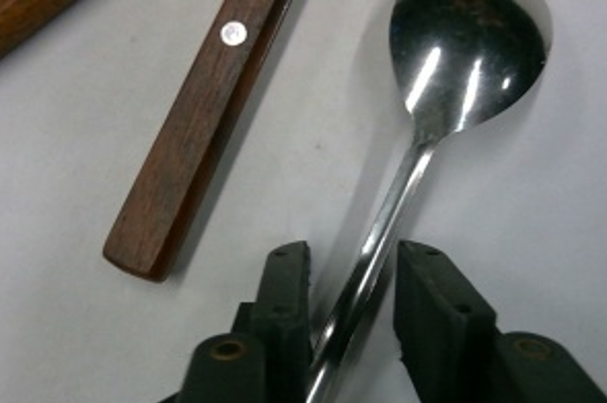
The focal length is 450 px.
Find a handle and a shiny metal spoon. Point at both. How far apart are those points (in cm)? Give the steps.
Handle: pixel (161, 206), depth ≈ 10.5 cm
Shiny metal spoon: pixel (466, 44), depth ≈ 9.8 cm
Offset in the image plane ≈ 7.8 cm
Depth offset = 10.5 − 9.8 = 0.7 cm
Total distance = √(offset in the image plane² + depth offset²) = √(7.8² + 0.7²) = 7.8 cm
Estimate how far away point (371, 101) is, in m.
0.112
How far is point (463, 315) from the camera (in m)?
0.068
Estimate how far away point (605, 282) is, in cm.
10.8
